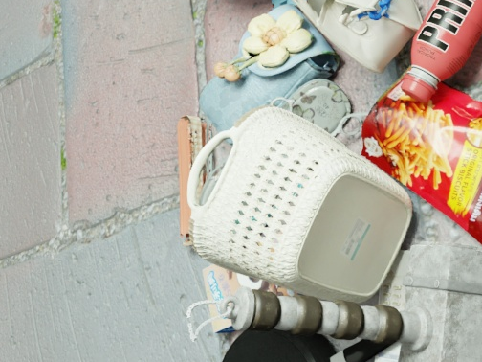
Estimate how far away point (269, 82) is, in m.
1.054
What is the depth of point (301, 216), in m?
0.874
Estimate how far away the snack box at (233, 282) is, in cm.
111.5
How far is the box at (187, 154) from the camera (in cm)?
121.4
